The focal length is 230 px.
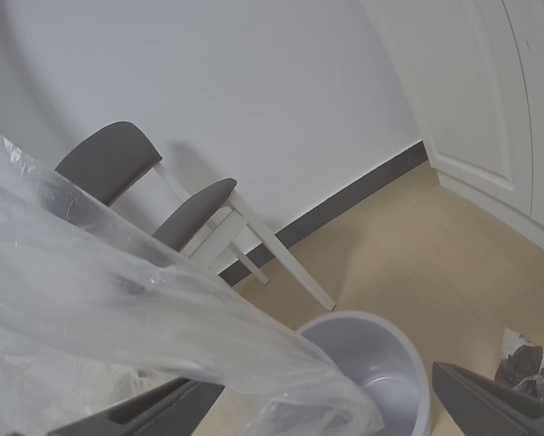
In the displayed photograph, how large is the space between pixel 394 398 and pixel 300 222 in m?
0.731

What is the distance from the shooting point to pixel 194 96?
74.8cm

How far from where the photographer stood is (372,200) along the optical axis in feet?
2.860

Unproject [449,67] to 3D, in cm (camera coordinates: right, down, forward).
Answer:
(33.2, -32.8, 33.2)

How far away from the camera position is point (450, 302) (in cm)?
37.1

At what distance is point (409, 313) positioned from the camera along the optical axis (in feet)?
1.391

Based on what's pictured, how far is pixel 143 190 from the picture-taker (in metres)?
0.876

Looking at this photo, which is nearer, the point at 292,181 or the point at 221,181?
the point at 221,181

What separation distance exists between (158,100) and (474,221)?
107.4 centimetres

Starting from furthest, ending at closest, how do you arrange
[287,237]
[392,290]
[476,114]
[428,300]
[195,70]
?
[287,237] → [195,70] → [392,290] → [428,300] → [476,114]

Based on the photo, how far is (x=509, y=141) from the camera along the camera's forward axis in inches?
10.78

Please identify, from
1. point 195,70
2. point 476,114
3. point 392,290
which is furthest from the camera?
point 195,70

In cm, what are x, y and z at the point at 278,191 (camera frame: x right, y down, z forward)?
(2.3, -10.2, 89.8)

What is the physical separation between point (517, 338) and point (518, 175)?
1.042ft

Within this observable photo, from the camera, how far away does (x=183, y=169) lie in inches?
33.55

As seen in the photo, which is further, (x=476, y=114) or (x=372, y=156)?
(x=372, y=156)

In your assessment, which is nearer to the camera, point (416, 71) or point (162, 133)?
point (416, 71)

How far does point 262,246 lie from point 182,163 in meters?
0.463

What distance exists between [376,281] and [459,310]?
24.4 centimetres

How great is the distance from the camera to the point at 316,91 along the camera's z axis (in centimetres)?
74.2

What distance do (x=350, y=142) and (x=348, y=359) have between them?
29.29 inches

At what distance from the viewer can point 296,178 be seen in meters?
0.877

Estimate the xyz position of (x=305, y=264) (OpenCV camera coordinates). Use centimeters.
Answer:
(12.2, 17.4, 83.4)
